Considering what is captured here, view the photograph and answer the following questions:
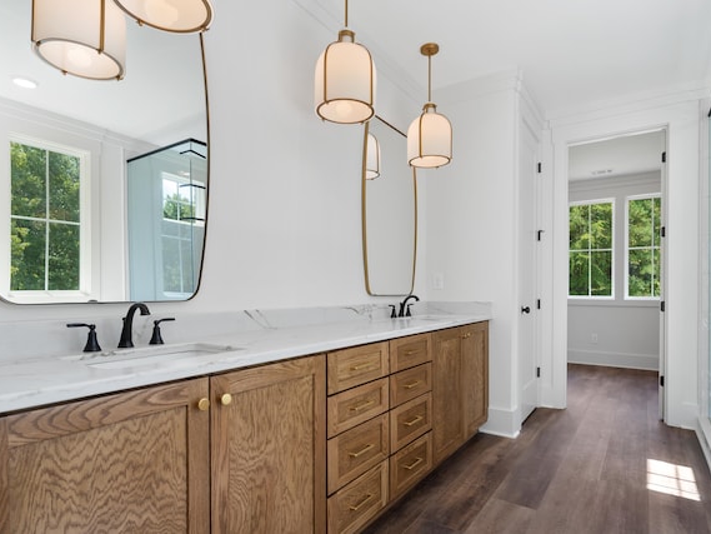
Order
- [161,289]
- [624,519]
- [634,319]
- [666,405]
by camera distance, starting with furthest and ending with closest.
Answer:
1. [634,319]
2. [666,405]
3. [624,519]
4. [161,289]

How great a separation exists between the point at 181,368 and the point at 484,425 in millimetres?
2654

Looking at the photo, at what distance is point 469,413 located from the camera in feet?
9.11

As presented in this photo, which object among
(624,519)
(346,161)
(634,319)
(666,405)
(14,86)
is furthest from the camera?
(634,319)

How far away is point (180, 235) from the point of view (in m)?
1.69

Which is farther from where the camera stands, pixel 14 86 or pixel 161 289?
pixel 161 289

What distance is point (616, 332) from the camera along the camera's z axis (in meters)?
5.67

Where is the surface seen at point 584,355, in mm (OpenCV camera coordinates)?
(3120, 1209, 5884)

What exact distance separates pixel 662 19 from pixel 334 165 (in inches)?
83.0

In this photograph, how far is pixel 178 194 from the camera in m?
1.69

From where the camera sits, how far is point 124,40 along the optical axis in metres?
1.43

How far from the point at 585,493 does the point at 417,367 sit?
1098 mm

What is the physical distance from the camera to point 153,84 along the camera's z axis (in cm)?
163

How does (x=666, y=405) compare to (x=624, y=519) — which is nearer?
(x=624, y=519)

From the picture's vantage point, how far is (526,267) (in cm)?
349

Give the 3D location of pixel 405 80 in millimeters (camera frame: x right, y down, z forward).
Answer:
(370, -1369, 3212)

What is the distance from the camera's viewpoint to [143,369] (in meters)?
1.08

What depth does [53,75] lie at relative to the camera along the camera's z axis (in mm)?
1345

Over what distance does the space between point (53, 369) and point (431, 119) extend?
2213 mm

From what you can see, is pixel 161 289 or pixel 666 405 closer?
pixel 161 289

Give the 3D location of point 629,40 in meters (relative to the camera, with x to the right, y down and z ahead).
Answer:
(1.75, -1.44, 2.75)

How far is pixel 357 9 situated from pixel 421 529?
267cm

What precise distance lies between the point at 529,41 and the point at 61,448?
3.12 m
